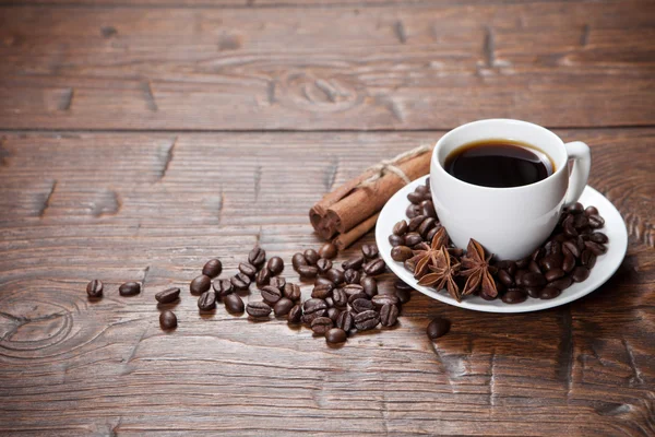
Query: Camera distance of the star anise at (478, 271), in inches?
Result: 24.8 inches
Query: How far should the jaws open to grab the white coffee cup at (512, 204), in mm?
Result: 77 millimeters
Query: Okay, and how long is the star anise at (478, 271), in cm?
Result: 3.2 centimeters
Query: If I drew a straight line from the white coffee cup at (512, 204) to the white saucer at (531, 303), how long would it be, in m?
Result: 0.054 meters
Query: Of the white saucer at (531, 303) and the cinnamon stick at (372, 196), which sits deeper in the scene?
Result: the cinnamon stick
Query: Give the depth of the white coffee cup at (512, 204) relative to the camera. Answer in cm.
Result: 62.0 centimeters
